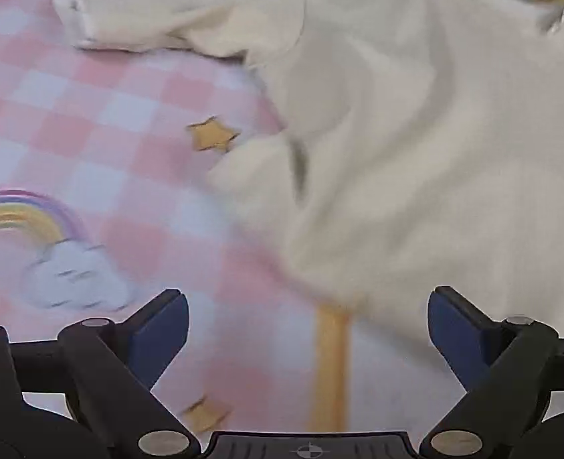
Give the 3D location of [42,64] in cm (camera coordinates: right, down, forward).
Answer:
(-13.5, -8.8, 24.4)

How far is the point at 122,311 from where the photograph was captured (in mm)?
181

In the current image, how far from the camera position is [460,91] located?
1.109 ft

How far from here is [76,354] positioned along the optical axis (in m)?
0.087

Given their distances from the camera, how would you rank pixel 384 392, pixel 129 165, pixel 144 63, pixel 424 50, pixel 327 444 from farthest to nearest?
pixel 424 50 → pixel 144 63 → pixel 129 165 → pixel 384 392 → pixel 327 444

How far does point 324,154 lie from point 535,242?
13.5 centimetres

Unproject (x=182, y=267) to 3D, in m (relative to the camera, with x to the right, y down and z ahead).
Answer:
(-0.040, 0.016, 0.197)

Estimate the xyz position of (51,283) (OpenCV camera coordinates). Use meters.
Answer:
(-0.090, 0.023, 0.180)

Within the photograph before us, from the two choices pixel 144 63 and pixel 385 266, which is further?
pixel 144 63

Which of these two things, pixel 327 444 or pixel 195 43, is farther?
pixel 195 43

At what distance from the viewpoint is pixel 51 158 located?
212 mm

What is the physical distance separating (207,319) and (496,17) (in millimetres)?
440

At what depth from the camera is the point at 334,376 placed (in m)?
0.186

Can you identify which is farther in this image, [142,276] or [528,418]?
[142,276]

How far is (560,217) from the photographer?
0.934 feet

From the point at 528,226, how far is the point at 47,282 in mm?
255

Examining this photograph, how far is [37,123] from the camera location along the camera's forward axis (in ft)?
0.724

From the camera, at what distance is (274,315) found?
0.641ft

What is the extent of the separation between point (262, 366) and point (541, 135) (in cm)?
28.2

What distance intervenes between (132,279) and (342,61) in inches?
8.13

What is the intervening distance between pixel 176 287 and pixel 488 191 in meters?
0.189

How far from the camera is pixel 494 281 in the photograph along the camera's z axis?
0.777ft

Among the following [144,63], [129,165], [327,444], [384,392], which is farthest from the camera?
[144,63]
